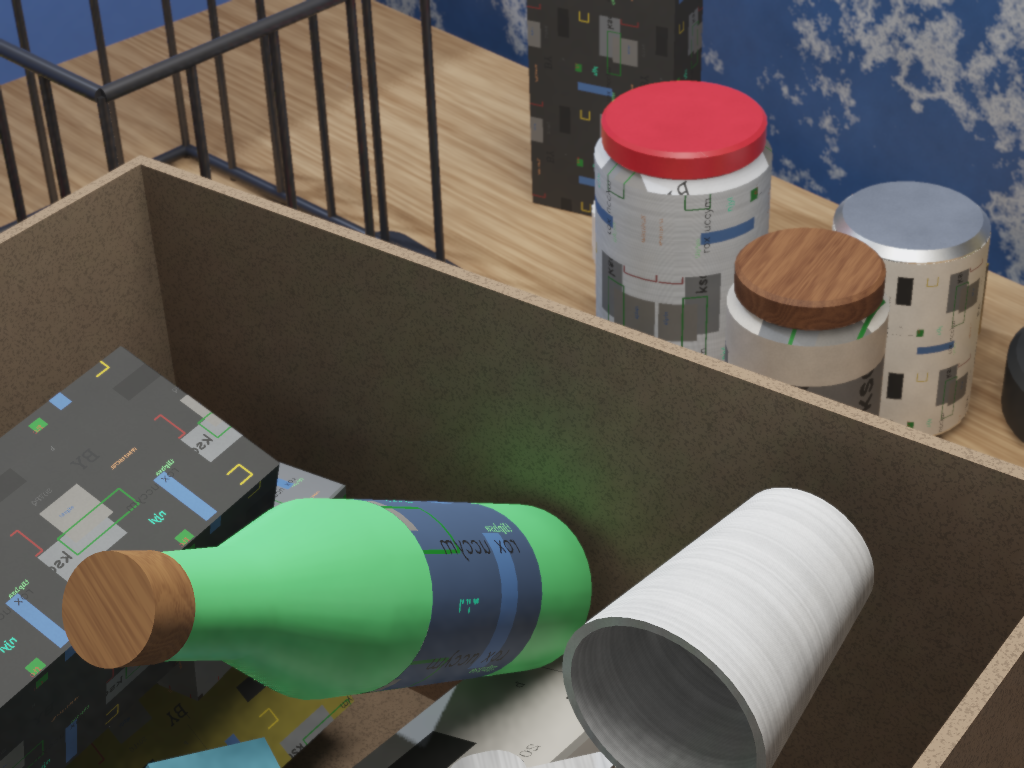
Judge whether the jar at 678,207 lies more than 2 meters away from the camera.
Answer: No
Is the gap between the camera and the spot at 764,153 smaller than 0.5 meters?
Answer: No
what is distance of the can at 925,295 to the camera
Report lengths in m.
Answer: 0.898 meters
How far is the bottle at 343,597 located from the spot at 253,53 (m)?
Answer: 0.861 meters
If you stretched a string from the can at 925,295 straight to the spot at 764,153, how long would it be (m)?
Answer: 0.112 meters
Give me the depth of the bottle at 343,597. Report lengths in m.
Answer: 0.549 meters
